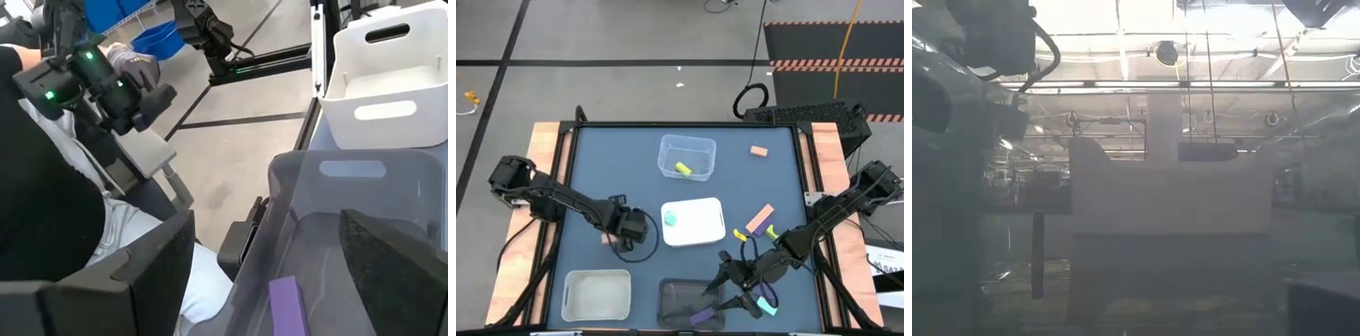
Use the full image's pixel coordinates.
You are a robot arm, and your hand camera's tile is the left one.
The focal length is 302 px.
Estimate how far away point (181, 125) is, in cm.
253.8
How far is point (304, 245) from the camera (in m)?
0.30
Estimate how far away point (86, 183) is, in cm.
61.4
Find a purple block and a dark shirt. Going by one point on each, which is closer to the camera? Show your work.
Purple block: at (288, 301), depth ≈ 25.4 cm
Dark shirt: at (1, 187), depth ≈ 43.8 cm
Comparison: 25.4 < 43.8
Answer: purple block
